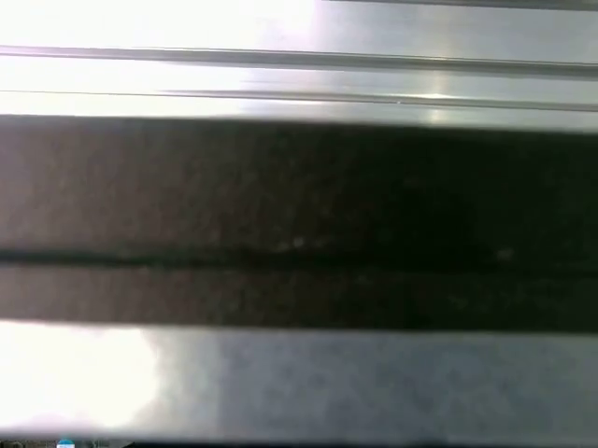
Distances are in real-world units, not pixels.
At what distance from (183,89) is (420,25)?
0.443 feet

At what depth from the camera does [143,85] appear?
199 mm

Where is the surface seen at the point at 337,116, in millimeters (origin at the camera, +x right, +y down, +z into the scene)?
(22, -62, 202)

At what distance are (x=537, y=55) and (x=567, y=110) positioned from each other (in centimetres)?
3.5

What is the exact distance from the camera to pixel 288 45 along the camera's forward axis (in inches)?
7.99

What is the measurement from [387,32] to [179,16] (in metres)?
0.115

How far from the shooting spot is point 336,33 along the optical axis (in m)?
0.203

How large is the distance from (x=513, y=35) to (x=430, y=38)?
0.153 feet

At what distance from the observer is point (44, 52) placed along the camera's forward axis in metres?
0.199

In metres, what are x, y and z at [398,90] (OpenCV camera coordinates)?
(0.055, -0.077, 0.203)

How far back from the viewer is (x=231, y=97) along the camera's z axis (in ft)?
0.659

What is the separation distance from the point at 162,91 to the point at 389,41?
12.8cm

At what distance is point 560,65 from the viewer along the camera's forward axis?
0.204 metres

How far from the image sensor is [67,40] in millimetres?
199

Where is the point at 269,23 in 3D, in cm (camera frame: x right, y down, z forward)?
(-1.6, -11.3, 20.3)

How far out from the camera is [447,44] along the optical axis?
0.666 ft

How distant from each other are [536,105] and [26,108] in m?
0.280

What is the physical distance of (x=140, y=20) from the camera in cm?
20.0
